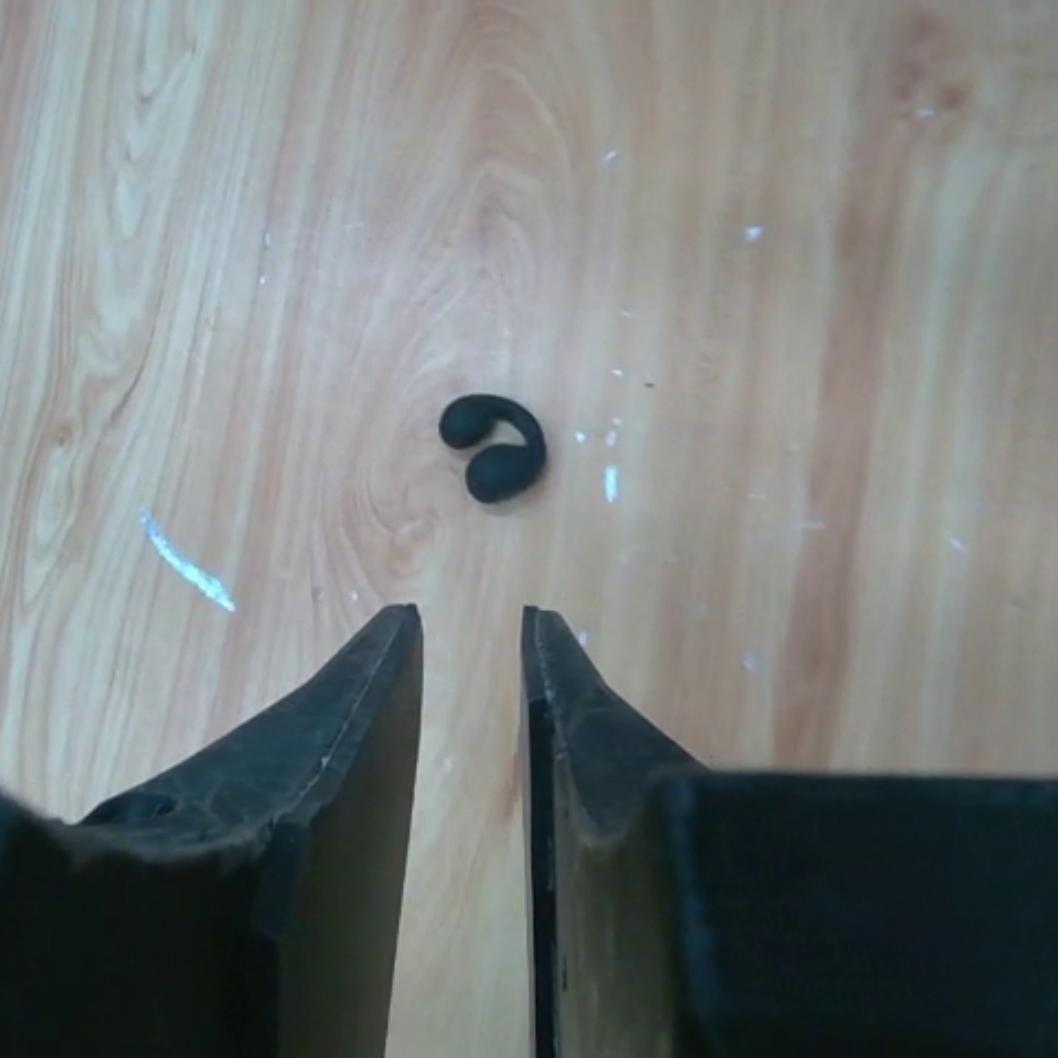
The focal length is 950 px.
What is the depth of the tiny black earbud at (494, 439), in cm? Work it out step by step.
Actual size: about 2.6 cm
Edges: (473, 396), (521, 492)
Size in pixels = sqrt((521 - 473)^2 + (492 - 396)^2) = 107 px
Depth = focal length * actual size / size in pixels = 950 * 2.6 / 107 = 23.1 cm
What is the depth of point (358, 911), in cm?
9.3
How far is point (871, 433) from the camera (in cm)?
22.8
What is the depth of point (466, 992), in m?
0.228
